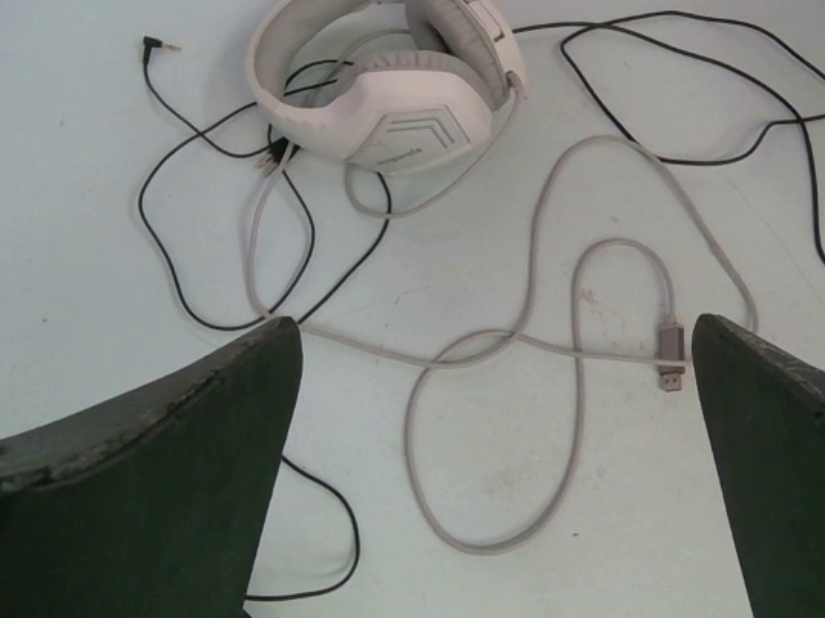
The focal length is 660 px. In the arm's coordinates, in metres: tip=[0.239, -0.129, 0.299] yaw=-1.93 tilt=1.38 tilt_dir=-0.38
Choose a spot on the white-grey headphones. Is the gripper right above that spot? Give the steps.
White-grey headphones: pixel (405, 118)
Spot straight below the gripper: (454, 508)
Offset right in the picture ≈ -0.043 m
Offset up in the picture ≈ 0.234 m
Picture right, in the arm's axes = (cos(yaw), sin(yaw)) = (cos(-1.93), sin(-1.93)) = (-0.352, -0.936)
Picture up, in the arm's axes = (-sin(yaw), cos(yaw)) = (0.936, -0.352)
Move = offset right × picture right + offset up × picture up = -0.043 × (-0.352, -0.936) + 0.234 × (0.936, -0.352) = (0.234, -0.042) m
Target = tip + move = (0.239, -0.129) + (0.234, -0.042) = (0.473, -0.171) m
Distance to move = √(0.234² + (-0.042)²) = 0.238 m
Lined up (within 0.02 m)? 0.238 ≥ 0.02, so no
